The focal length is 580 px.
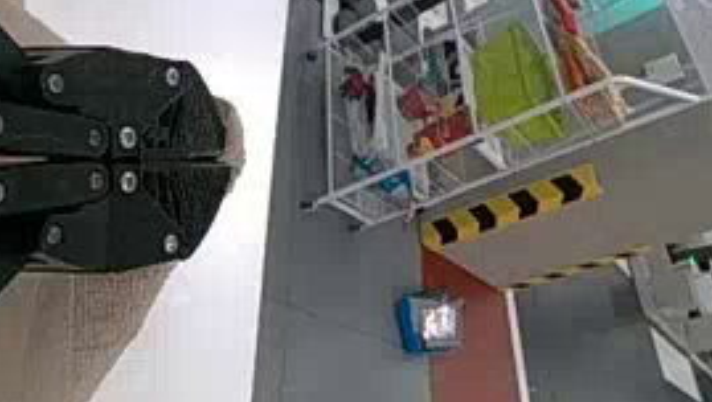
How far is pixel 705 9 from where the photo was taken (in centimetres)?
159.0

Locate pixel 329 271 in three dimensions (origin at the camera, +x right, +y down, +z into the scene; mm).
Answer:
(-81, 228, 1943)

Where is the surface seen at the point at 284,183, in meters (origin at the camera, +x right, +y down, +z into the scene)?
(-0.226, -0.059, 1.907)

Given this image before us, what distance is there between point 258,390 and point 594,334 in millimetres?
3361

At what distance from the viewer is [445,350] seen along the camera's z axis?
221.5 centimetres

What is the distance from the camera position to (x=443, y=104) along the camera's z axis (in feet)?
6.31

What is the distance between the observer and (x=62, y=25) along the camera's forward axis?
482mm

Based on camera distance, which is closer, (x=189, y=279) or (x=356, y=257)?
(x=189, y=279)

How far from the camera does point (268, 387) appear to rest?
62.63 inches

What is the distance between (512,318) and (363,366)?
1408mm

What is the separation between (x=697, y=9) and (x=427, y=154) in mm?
942

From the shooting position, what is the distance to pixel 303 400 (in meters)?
1.67

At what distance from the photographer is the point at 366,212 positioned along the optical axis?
206.5cm

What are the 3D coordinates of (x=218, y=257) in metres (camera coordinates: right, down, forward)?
(-0.120, 0.050, 0.534)

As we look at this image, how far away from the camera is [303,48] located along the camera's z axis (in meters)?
2.25

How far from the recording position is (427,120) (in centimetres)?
192.0

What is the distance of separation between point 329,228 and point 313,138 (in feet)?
1.13

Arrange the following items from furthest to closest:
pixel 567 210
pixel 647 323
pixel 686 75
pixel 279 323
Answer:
pixel 647 323, pixel 567 210, pixel 686 75, pixel 279 323

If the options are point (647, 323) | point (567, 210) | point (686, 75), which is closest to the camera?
point (686, 75)

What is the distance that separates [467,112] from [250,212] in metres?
1.35

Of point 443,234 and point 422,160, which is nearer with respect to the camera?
point 422,160

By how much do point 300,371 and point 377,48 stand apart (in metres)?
1.52

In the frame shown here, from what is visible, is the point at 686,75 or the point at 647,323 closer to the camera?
the point at 686,75
